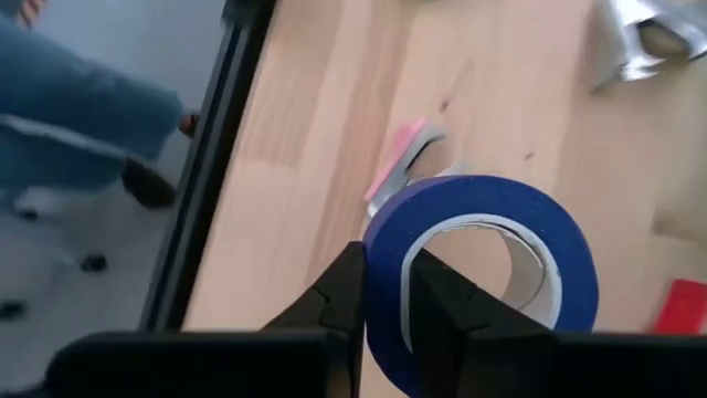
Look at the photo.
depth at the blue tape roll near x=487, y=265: 18.5 cm
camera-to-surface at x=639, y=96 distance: 18.0 cm
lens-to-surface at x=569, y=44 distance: 19.1 cm
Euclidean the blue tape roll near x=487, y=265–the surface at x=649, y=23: 13.9 cm
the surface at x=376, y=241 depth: 9.3 cm
